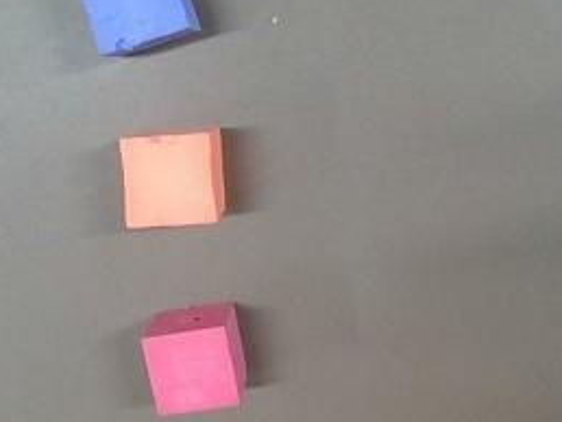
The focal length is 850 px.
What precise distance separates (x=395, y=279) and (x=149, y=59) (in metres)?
0.24

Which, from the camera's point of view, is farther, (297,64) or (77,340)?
(77,340)

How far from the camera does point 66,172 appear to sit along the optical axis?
2.036ft

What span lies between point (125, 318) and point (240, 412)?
0.12 m

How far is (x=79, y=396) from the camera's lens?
649 mm

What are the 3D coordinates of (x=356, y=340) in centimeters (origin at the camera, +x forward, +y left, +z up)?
(63.3, -5.7, -9.8)

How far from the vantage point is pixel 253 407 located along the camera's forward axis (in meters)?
0.65

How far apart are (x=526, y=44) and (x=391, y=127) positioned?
0.11m

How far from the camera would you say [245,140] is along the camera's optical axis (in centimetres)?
61.2

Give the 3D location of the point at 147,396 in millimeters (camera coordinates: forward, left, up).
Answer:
(647, 104, -145)

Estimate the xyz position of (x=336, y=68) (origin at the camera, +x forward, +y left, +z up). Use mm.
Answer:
(601, -39, 99)

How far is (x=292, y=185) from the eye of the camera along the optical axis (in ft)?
2.02

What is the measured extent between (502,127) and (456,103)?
3.7 centimetres

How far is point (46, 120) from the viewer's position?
2.017 ft

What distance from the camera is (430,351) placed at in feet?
2.07

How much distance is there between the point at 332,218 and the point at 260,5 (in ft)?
0.52

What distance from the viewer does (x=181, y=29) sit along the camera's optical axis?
546mm

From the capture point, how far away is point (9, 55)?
1.995ft

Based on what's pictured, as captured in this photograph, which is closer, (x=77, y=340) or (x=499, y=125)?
(x=499, y=125)

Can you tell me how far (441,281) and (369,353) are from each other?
0.08 m
